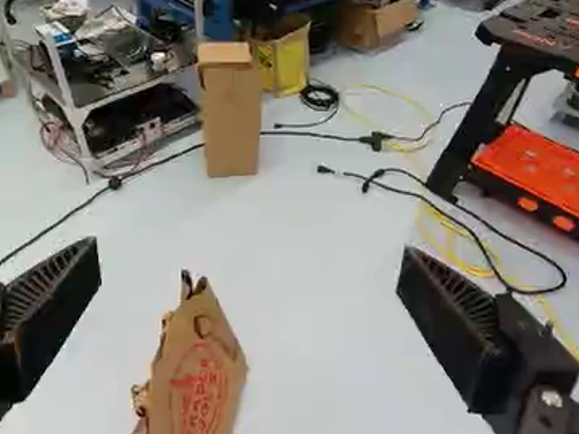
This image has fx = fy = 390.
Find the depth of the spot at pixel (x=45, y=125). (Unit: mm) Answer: Maybe 1406 millimetres.
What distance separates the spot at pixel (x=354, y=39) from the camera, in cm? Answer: Roughly 231.0 centimetres.
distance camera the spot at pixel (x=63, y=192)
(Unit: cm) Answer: The spot at pixel (x=63, y=192) sits about 129.8 centimetres away.
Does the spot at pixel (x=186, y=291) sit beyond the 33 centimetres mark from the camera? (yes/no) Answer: yes
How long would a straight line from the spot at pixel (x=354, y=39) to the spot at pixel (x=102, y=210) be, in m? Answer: The distance is about 1.827 metres.
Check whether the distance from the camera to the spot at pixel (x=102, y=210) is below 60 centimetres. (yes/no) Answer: no
